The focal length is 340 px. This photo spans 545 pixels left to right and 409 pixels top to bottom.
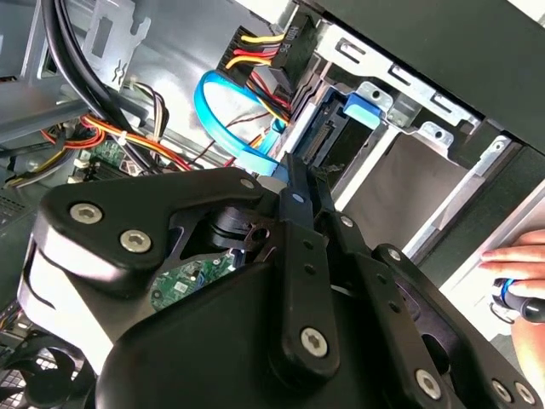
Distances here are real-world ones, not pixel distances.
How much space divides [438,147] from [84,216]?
0.16 m

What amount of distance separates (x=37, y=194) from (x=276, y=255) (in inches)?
13.01

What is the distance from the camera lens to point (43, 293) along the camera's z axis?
0.08 m

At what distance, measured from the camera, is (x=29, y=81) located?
20.0 centimetres

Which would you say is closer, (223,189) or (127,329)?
(127,329)

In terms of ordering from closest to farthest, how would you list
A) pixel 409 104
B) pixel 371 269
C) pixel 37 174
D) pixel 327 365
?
1. pixel 327 365
2. pixel 371 269
3. pixel 409 104
4. pixel 37 174

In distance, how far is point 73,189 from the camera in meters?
0.07

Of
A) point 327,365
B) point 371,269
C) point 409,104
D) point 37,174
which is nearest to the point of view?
point 327,365

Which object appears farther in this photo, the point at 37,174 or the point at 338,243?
the point at 37,174

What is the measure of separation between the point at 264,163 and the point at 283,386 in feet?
0.36

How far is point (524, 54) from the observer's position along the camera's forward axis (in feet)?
0.42

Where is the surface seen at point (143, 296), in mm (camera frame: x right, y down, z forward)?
(-27, 20, 72)

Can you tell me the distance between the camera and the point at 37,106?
220mm

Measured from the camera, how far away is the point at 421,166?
0.766 feet

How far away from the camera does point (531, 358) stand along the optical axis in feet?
1.31

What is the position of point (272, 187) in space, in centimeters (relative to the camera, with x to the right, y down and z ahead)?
(0.1, -0.6, 13.3)

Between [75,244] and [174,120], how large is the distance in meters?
0.27

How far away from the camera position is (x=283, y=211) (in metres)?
0.11

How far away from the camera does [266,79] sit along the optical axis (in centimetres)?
29.9

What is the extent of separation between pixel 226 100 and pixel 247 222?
0.23m

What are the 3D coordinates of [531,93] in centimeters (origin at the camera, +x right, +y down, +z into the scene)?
(10.5, -4.4, 13.4)

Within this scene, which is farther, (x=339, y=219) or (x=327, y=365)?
(x=339, y=219)

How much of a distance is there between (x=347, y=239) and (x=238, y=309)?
0.05 m
